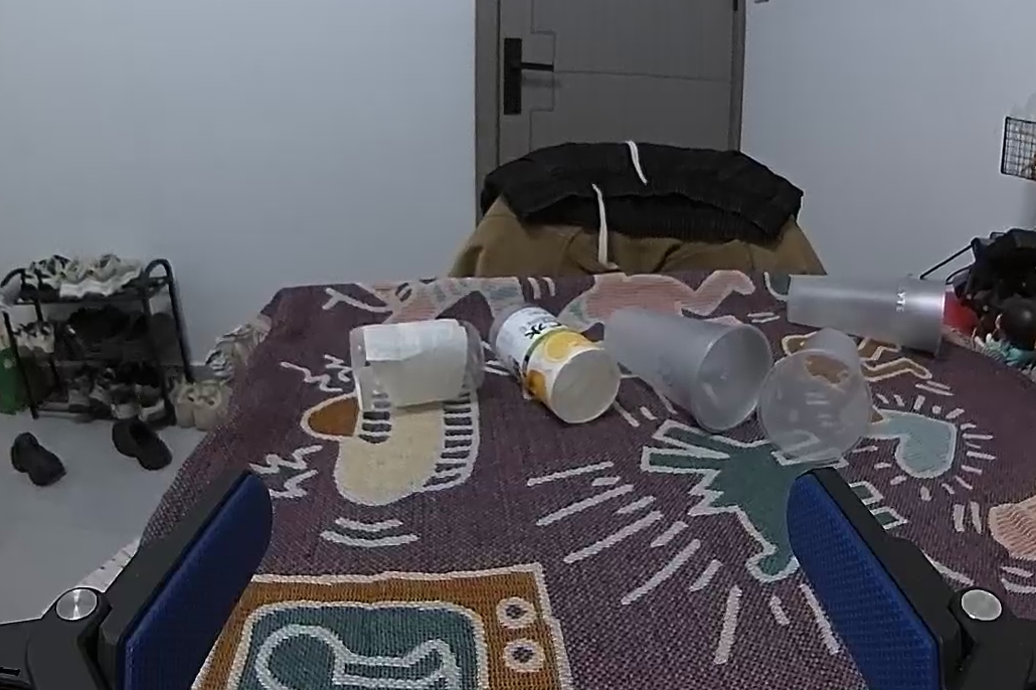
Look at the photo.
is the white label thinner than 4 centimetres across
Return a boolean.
false

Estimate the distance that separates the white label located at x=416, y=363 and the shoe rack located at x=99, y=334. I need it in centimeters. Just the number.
172.0

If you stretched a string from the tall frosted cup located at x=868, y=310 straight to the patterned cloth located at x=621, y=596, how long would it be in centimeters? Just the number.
47.7

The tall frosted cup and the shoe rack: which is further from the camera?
shoe rack

